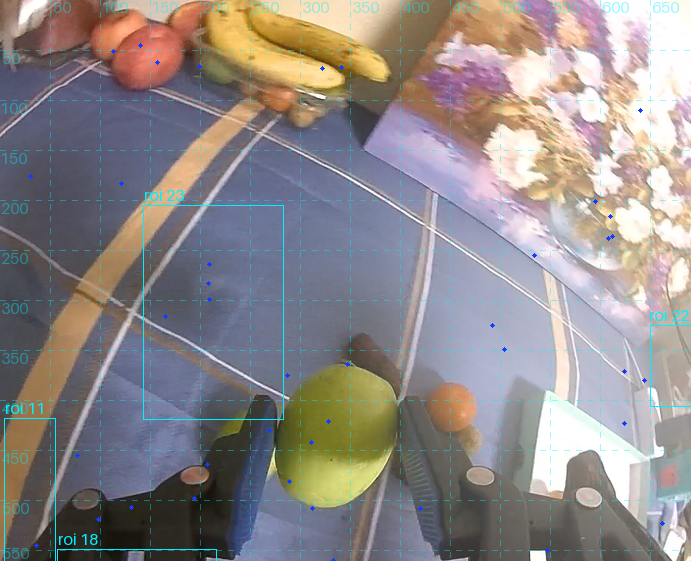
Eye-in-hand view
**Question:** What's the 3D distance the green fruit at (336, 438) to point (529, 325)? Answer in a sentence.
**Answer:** The distance of the green fruit at (336, 438) from point (529, 325) is about 35.6 centimetres.

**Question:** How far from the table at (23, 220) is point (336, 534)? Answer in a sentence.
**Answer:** Between point (336, 534) and the table at (23, 220), the distance is 31.8 centimetres.

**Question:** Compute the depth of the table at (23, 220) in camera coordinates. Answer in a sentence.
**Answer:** The table at (23, 220) sits 20.0 centimetres from the camera.

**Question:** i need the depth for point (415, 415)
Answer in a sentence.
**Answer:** The depth of point (415, 415) is 9.8 centimetres.

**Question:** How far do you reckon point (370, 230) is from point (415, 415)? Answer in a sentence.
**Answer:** The distance separating point (370, 230) and point (415, 415) is roughly 26.0 centimetres.

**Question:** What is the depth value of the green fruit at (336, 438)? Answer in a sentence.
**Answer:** The green fruit at (336, 438) appears at a camera distance of 10.0 centimetres.

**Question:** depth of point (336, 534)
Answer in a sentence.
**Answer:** The distance between the camera and point (336, 534) comes out to 19.9 centimetres.

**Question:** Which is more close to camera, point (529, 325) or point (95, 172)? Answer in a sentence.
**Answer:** Depth-wise, of point (529, 325) and point (95, 172), the nearer is point (95, 172).

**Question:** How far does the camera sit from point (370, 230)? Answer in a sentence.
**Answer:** Point (370, 230) lies at roughly 34.4 centimetres from the camera.

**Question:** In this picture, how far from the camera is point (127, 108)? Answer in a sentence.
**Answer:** Judging by eye, point (127, 108) is 29.5 centimetres from the camera.

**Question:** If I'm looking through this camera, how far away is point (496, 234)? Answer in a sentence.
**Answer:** The depth of point (496, 234) is 45.0 centimetres.

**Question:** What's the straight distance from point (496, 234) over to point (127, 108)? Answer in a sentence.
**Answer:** The Euclidean distance from point (496, 234) to point (127, 108) measures 44.9 centimetres.

